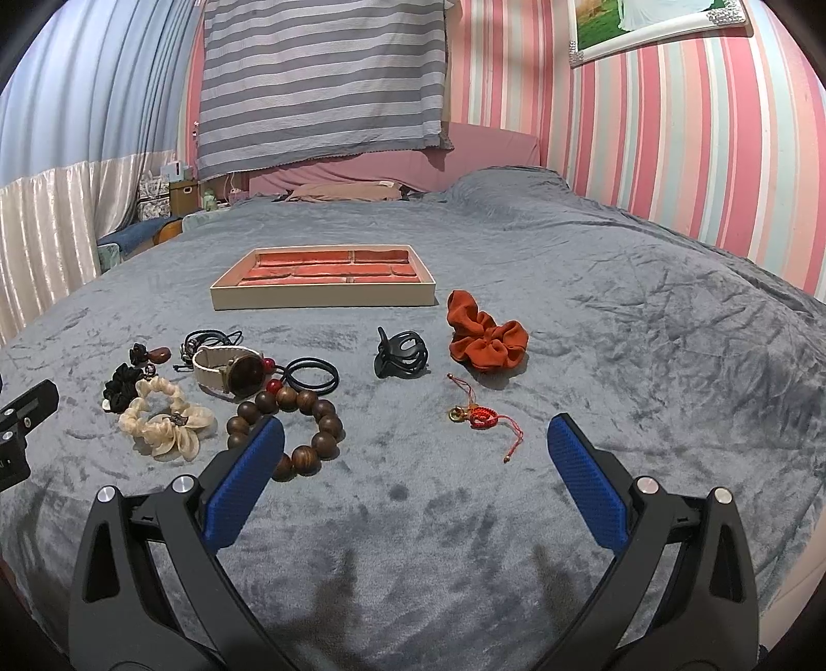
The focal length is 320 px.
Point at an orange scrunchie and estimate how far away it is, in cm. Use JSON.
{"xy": [486, 342], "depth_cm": 31.6}
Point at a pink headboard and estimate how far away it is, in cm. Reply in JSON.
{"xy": [393, 171], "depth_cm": 186.1}
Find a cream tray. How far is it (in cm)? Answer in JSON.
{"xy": [323, 298], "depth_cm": 42.2}
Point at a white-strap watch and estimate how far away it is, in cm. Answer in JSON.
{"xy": [227, 370], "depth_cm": 24.2}
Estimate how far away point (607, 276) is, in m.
0.476
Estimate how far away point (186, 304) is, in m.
0.416
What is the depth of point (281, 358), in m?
0.312
